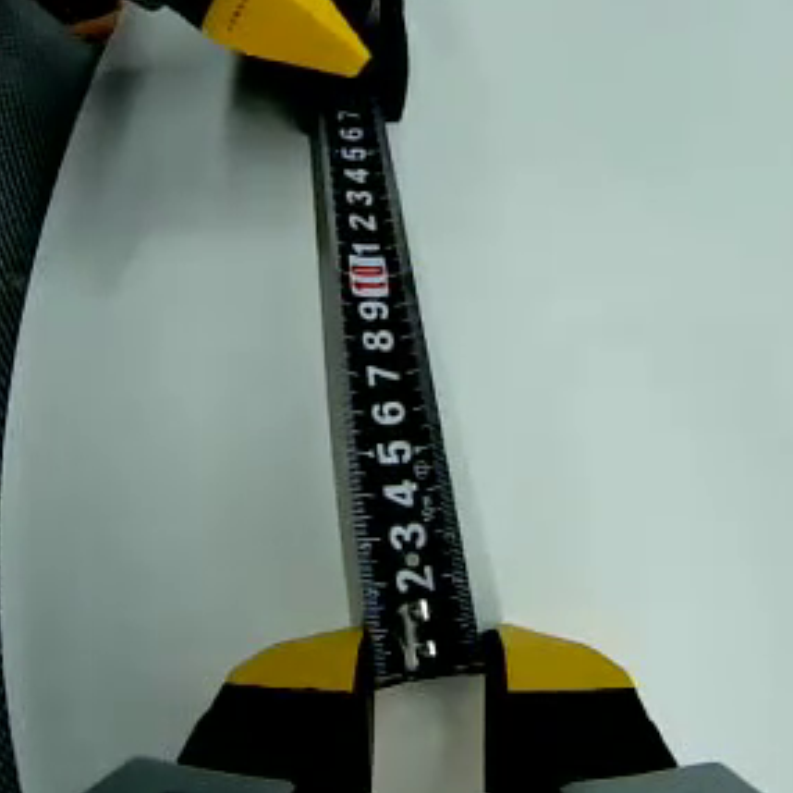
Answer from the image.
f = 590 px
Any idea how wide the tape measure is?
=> Around 2.2 centimeters across.
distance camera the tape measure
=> That's 12.1 centimeters.
